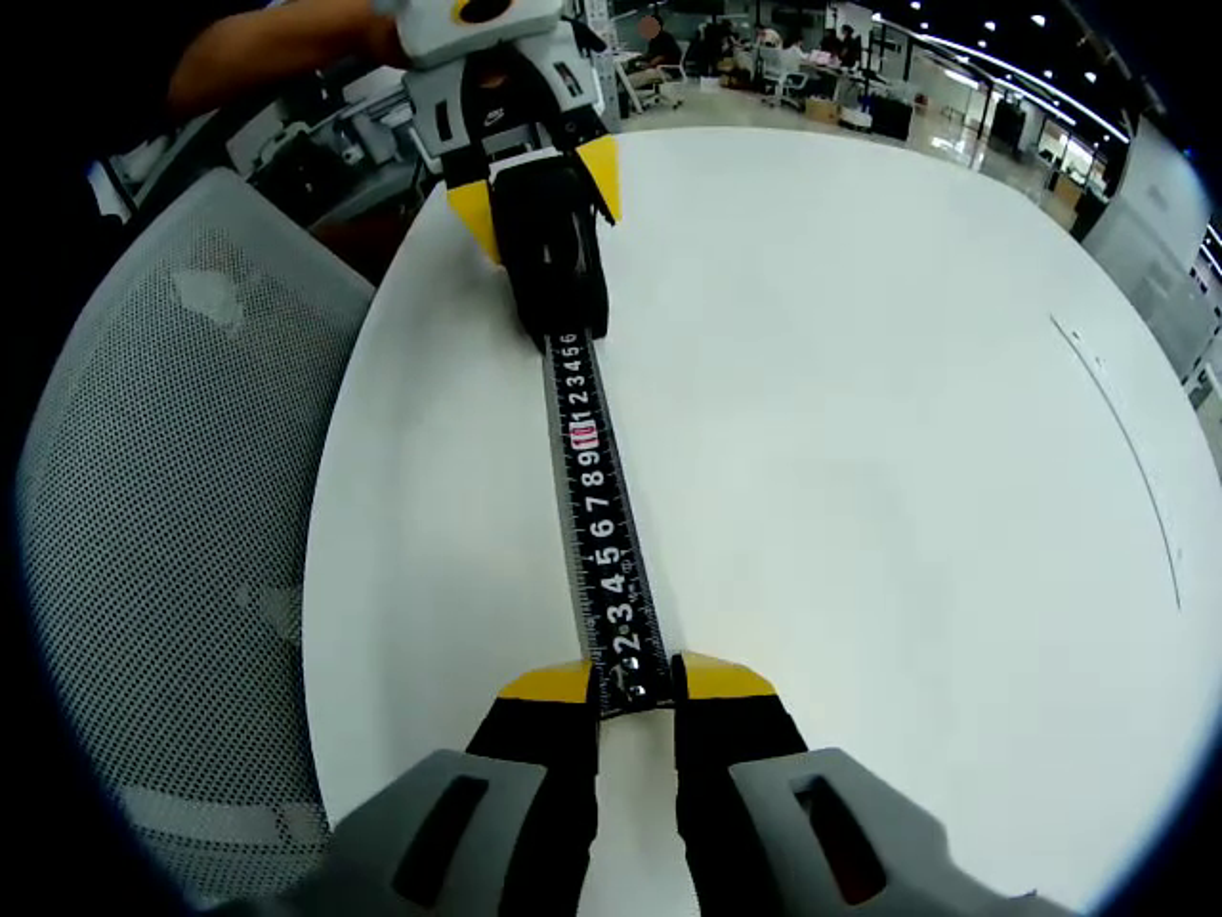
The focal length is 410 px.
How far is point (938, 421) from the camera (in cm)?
16.0
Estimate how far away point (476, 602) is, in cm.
14.2
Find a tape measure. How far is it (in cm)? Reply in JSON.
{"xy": [608, 581], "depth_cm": 13.2}
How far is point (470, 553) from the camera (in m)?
0.152
